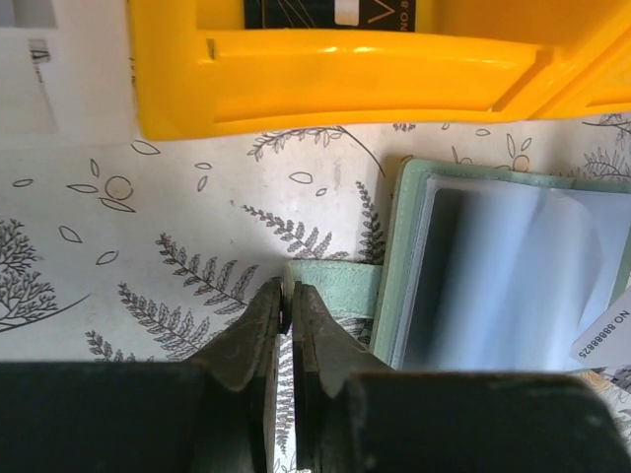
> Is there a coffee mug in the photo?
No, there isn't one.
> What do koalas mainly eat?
Eucalyptus leaves
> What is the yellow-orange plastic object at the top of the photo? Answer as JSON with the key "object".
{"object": "bin"}
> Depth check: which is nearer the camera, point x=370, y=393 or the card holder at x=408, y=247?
Point x=370, y=393.
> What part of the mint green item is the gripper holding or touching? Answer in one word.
Strap
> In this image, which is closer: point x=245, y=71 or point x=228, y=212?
Point x=245, y=71 is the nearer one.
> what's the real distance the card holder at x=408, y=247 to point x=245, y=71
Around 101 millimeters.
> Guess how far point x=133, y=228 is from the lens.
The camera is 126 millimeters from point x=133, y=228.
